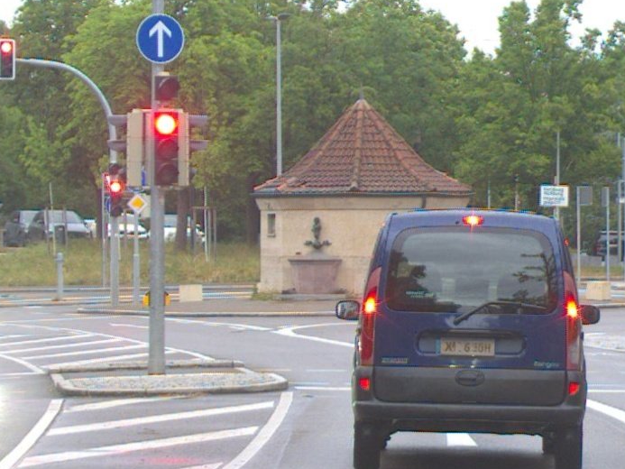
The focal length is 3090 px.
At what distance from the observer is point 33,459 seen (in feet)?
76.4

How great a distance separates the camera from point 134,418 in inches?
1120

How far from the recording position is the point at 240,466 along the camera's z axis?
21.9m

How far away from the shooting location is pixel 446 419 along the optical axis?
20798 millimetres

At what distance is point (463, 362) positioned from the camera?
2075 cm

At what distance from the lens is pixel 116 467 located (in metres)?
22.2

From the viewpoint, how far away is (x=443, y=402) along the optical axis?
20.8 meters

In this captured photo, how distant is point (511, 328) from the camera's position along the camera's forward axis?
68.0ft

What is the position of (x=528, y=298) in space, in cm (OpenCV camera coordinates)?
(146, 42, 2078)

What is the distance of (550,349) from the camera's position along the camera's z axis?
20.8m
